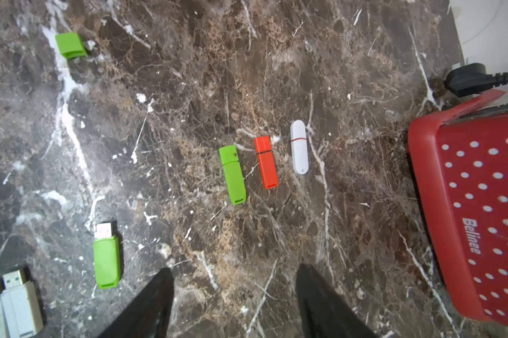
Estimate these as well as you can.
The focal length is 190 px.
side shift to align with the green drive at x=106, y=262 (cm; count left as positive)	+12.0
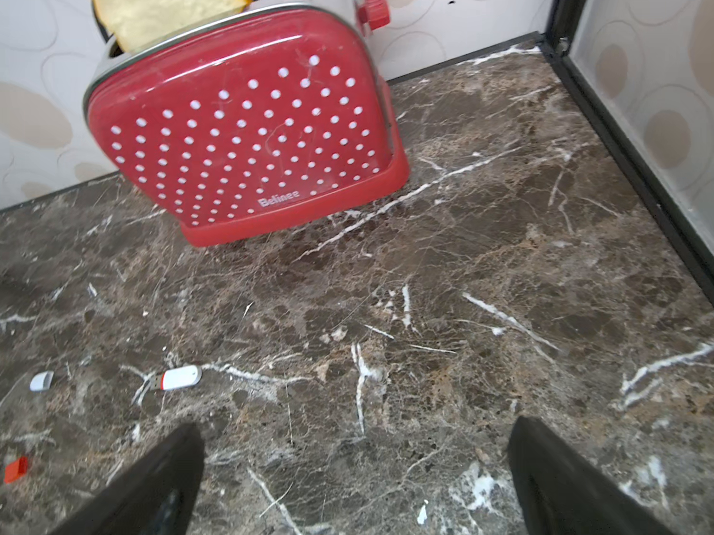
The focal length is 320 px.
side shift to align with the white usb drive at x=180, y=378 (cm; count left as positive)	+18.4
